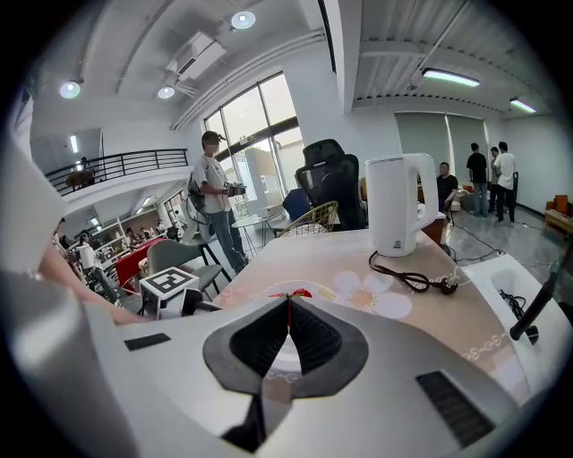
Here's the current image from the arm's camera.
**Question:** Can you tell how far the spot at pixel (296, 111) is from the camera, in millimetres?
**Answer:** It's about 2993 millimetres away.

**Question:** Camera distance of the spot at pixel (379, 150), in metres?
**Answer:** About 2.709 metres.

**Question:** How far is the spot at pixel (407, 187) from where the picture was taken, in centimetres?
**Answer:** That's 24.0 centimetres.

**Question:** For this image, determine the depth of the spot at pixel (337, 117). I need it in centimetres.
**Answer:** Roughly 273.5 centimetres.

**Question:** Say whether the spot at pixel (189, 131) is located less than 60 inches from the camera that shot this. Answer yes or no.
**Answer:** no

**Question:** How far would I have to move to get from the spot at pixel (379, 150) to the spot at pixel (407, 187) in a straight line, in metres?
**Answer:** About 3.680 metres, straight-line.

